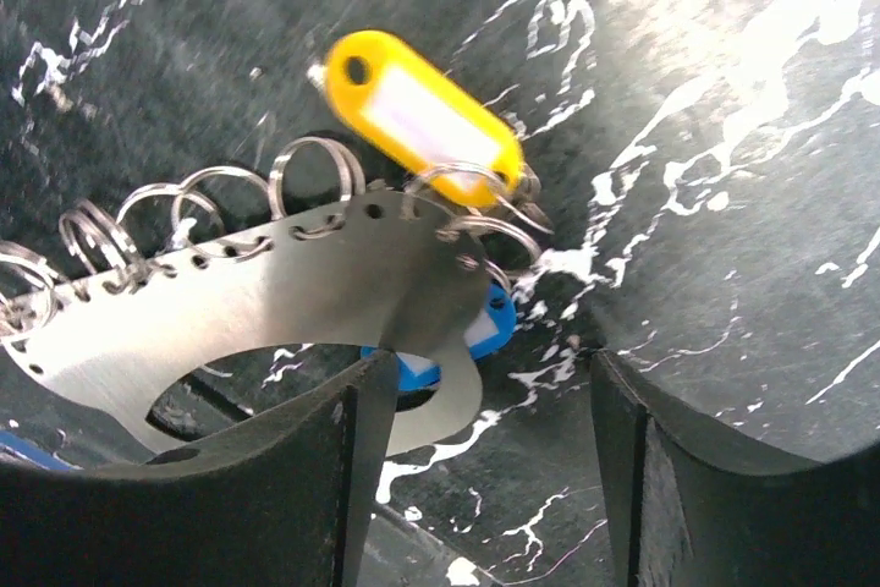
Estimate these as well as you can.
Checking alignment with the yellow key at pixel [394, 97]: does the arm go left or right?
left

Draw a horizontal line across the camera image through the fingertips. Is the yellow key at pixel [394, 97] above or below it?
above

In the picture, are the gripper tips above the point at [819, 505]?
yes

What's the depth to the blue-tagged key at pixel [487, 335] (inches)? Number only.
5.7

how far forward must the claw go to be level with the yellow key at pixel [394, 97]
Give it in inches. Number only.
1.1

